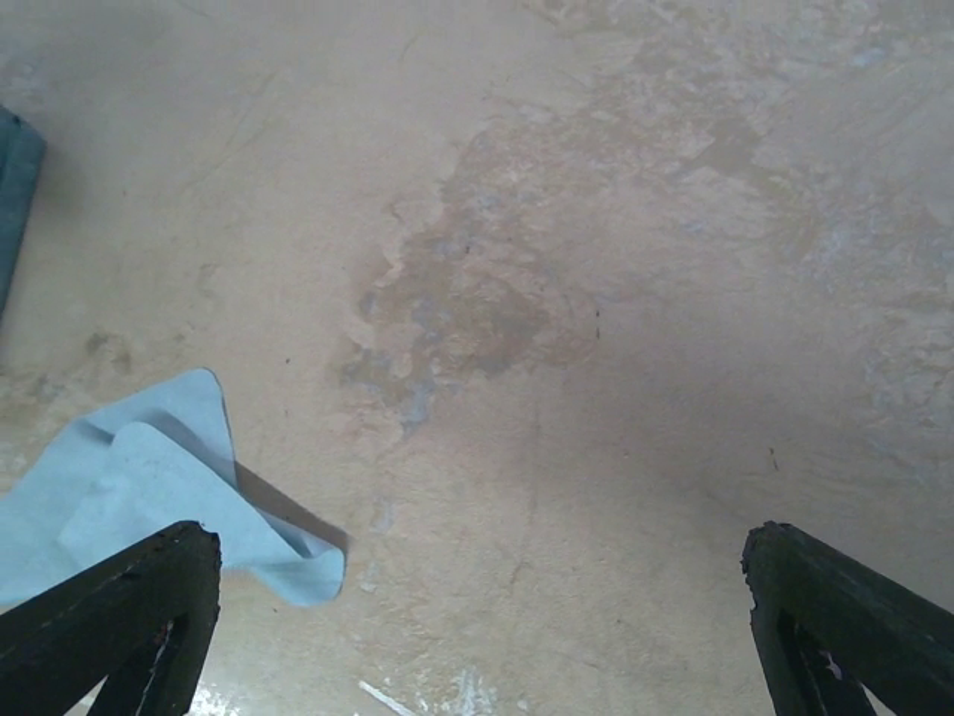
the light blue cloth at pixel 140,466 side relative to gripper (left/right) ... left
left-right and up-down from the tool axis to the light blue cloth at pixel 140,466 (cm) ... left by 14.3, down by 7.6
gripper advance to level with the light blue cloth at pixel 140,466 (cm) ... 12.4
